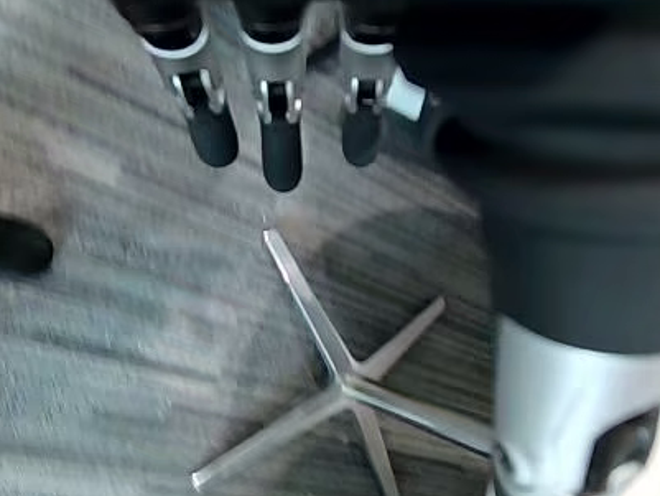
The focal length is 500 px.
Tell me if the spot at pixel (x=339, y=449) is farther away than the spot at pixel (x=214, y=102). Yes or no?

yes

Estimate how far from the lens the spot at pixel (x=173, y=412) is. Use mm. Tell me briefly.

606 millimeters.

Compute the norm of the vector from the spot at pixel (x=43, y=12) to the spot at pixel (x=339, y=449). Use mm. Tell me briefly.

approx 654 millimeters

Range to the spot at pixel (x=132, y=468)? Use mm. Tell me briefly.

Maybe 581 millimeters.

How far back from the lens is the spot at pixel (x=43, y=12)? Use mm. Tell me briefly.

Roughly 548 millimeters.

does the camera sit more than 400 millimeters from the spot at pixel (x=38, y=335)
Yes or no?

yes

